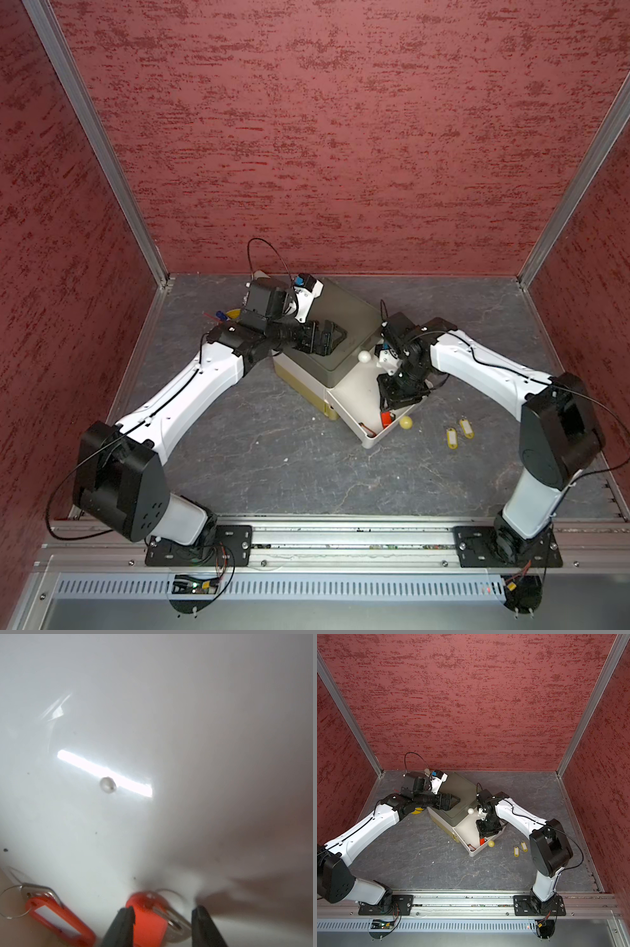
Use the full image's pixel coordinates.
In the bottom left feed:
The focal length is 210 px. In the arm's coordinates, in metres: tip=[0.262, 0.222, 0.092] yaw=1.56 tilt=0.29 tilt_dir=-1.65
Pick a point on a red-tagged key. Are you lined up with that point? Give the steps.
Red-tagged key: pixel (147, 929)
Spot straight below the gripper: (161, 917)
Offset right in the picture ≈ -0.006 m
Offset up in the picture ≈ -0.009 m
Picture right, in the arm's axes = (cos(yaw), sin(yaw)) = (cos(1.56), sin(1.56)) = (0.011, 1.000)
Picture up, in the arm's axes = (-sin(yaw), cos(yaw)) = (-1.000, 0.011)
Move = offset right × picture right + offset up × picture up = -0.006 × (0.011, 1.000) + (-0.009) × (-1.000, 0.011) = (0.009, -0.006) m
New position = tip + move = (0.262, 0.222) + (0.009, -0.006) = (0.271, 0.216) m
Distance to move = √(0.009² + (-0.006)²) = 0.011 m
Lined up (within 0.02 m)? 0.011 < 0.02, so yes
